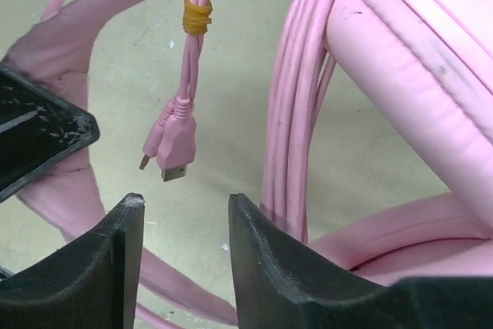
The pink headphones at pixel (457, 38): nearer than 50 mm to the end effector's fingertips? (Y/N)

N

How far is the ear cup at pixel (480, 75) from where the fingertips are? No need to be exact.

9 cm

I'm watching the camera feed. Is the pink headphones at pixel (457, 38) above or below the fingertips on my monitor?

above

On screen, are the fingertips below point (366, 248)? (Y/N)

N

